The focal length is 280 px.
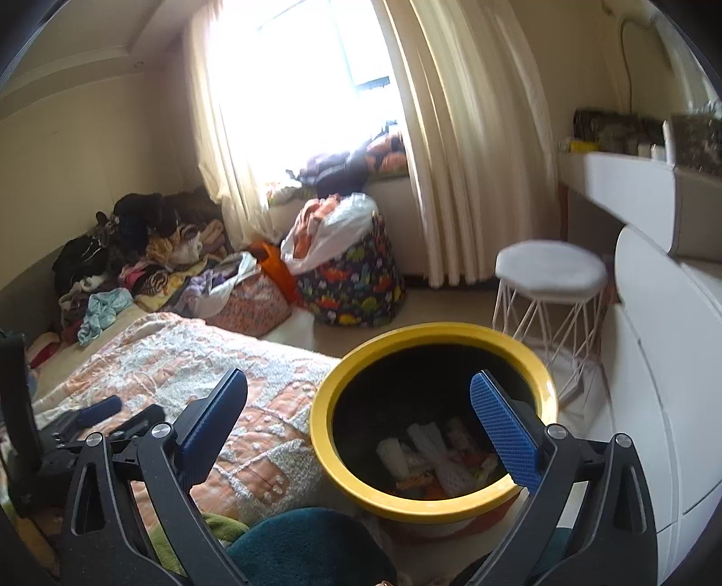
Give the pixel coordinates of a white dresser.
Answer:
(654, 361)

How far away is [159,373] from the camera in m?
0.436

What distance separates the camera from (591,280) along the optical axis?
50.3 cm

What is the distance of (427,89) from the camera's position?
91.3 centimetres

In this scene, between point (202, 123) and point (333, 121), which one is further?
point (333, 121)

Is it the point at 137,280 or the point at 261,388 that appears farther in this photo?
the point at 137,280

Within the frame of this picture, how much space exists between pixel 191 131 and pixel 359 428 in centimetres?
233.2

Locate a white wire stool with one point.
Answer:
(551, 266)

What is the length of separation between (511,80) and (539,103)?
14.7 centimetres

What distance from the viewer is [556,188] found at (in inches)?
35.86

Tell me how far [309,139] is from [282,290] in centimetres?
133.9

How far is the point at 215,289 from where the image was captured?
1318 millimetres

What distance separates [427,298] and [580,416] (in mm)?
998

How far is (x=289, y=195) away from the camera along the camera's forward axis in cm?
169.3

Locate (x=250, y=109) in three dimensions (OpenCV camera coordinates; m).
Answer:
(-0.793, -1.364, 1.567)

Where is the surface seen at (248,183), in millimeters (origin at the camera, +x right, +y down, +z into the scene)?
(-724, -740, 1606)

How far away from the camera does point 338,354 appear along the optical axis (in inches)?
48.75

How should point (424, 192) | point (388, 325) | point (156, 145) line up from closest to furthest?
point (424, 192), point (388, 325), point (156, 145)

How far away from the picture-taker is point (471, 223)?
1.153 metres
